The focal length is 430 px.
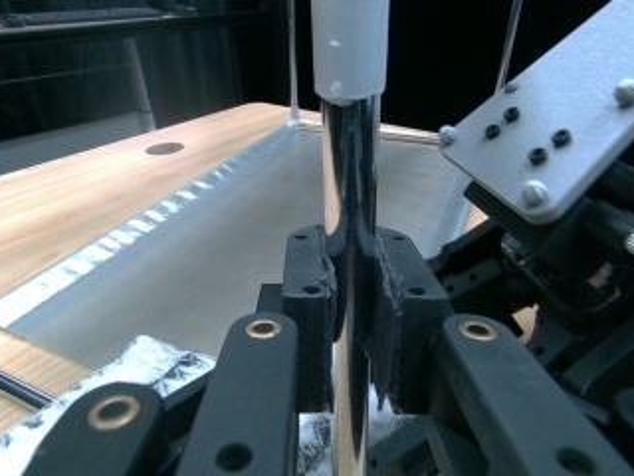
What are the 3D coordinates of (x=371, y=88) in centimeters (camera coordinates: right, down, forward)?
(1.0, -2.8, 8.0)

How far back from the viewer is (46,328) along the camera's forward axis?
0.877ft

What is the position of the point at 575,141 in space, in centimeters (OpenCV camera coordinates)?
(6.4, -2.4, 10.8)

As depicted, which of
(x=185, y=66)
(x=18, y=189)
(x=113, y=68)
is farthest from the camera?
(x=185, y=66)

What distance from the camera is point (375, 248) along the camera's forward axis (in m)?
0.094

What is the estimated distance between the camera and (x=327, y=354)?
0.267 ft

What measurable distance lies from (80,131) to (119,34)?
571mm

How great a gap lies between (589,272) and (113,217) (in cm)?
38.7

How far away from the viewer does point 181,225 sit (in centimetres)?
38.3

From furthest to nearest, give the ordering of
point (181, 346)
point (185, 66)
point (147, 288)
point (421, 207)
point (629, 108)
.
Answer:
point (185, 66) > point (421, 207) > point (147, 288) > point (181, 346) > point (629, 108)

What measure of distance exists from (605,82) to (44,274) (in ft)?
1.166

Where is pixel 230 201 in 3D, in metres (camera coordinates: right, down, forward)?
(-0.085, -0.036, 0.420)

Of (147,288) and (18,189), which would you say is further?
(18,189)

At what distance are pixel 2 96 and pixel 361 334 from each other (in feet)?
6.534

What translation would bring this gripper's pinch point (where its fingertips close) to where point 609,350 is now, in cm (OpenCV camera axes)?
(7.7, 2.4, 1.0)

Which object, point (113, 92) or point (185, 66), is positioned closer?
point (113, 92)

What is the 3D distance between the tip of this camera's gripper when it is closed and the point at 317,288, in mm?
33

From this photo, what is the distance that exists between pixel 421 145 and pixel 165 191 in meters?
0.315

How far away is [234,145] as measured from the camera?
0.570 m

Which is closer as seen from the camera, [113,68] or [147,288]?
[147,288]

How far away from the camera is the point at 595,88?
11.4 centimetres

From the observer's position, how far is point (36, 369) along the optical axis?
9.36 inches

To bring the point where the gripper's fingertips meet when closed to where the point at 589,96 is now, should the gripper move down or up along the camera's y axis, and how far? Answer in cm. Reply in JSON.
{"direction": "up", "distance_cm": 4.5}

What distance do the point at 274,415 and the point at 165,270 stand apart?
287mm

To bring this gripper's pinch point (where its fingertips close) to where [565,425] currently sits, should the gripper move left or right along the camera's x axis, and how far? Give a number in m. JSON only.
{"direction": "right", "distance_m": 0.024}

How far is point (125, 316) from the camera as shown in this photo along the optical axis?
27.6cm

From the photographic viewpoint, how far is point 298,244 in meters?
0.099
